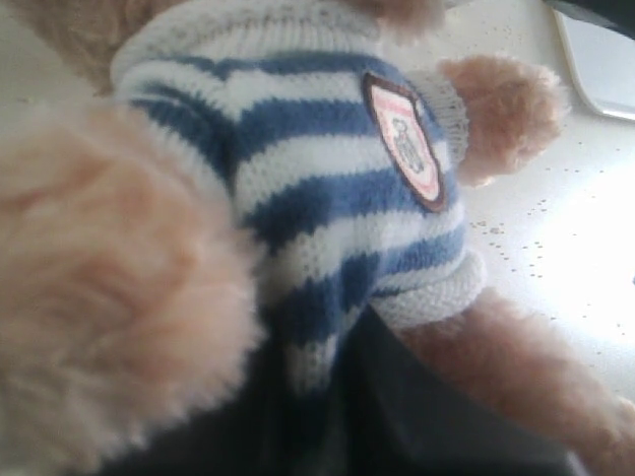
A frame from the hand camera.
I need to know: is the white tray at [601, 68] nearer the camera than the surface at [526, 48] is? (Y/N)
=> N
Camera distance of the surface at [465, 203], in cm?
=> about 30.7 cm
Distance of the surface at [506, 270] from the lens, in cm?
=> about 31.3 cm
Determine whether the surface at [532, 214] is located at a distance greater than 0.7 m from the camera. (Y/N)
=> N
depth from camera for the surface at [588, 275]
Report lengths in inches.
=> about 14.1 in
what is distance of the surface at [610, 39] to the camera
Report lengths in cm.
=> about 46.1 cm
